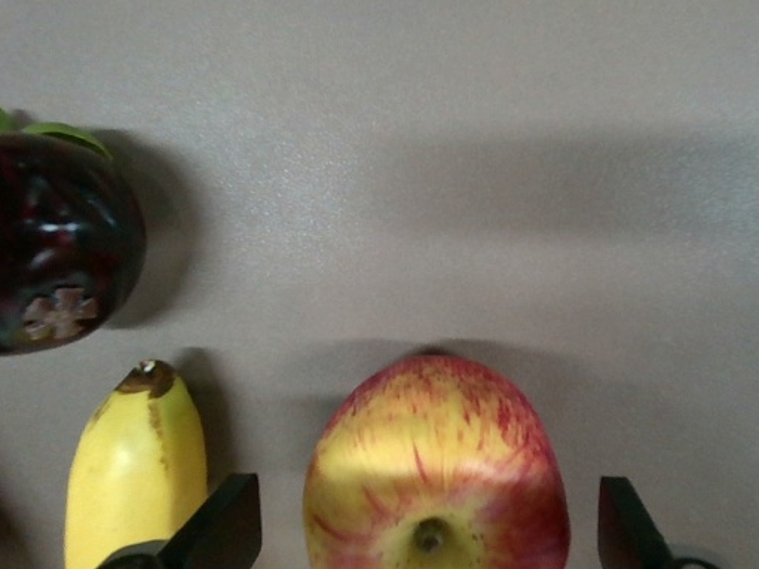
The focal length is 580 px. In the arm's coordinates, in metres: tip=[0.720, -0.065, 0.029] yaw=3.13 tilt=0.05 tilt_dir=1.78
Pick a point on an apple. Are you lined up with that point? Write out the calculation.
Apple: at (434, 511)
Going straight down, the gripper lands at: (429, 507)
Error right in the picture ≈ 0.004 m
Error up in the picture ≈ 0.015 m
Picture right, in the arm's axes = (cos(yaw), sin(yaw)) = (cos(3.13), sin(3.13)) = (-1.000, 0.012)
Picture up, in the arm's axes = (-sin(yaw), cos(yaw)) = (-0.012, -1.000)
Move = error right × picture right + error up × picture up = 0.004 × (-1.000, 0.012) + 0.015 × (-0.012, -1.000) = (-0.004, -0.015) m
Target = tip + move = (0.720, -0.065) + (-0.004, -0.015) = (0.716, -0.080) m
Length of the move = √((-0.004)² + (-0.015)²) = 0.016 m
Lined up (within 0.02 m)? 0.016 < 0.02, so yes
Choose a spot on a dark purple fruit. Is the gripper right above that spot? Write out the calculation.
Dark purple fruit: at (52, 242)
Going straight down, the gripper lands at: (429, 507)
Error right in the picture ≈ -0.089 m
Error up in the picture ≈ 0.078 m
Picture right, in the arm's axes = (cos(yaw), sin(yaw)) = (cos(3.13), sin(3.13)) = (-1.000, 0.012)
Picture up, in the arm's axes = (-sin(yaw), cos(yaw)) = (-0.012, -1.000)
Move = error right × picture right + error up × picture up = -0.089 × (-1.000, 0.012) + 0.078 × (-0.012, -1.000) = (0.088, -0.079) m
Target = tip + move = (0.720, -0.065) + (0.088, -0.079) = (0.808, -0.144) m
Length of the move = √(0.088² + (-0.079)²) = 0.118 m
Lined up (within 0.02 m)? 0.118 ≥ 0.02, so no
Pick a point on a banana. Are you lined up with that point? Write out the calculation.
Banana: at (135, 482)
Going straight down, the gripper lands at: (429, 507)
Error right in the picture ≈ -0.084 m
Error up in the picture ≈ 0.009 m
Picture right, in the arm's axes = (cos(yaw), sin(yaw)) = (cos(3.13), sin(3.13)) = (-1.000, 0.012)
Picture up, in the arm's axes = (-sin(yaw), cos(yaw)) = (-0.012, -1.000)
Move = error right × picture right + error up × picture up = -0.084 × (-1.000, 0.012) + 0.009 × (-0.012, -1.000) = (0.084, -0.010) m
Target = tip + move = (0.720, -0.065) + (0.084, -0.010) = (0.804, -0.075) m
Length of the move = √(0.084² + (-0.010)²) = 0.085 m
Lined up (within 0.02 m)? 0.085 ≥ 0.02, so no
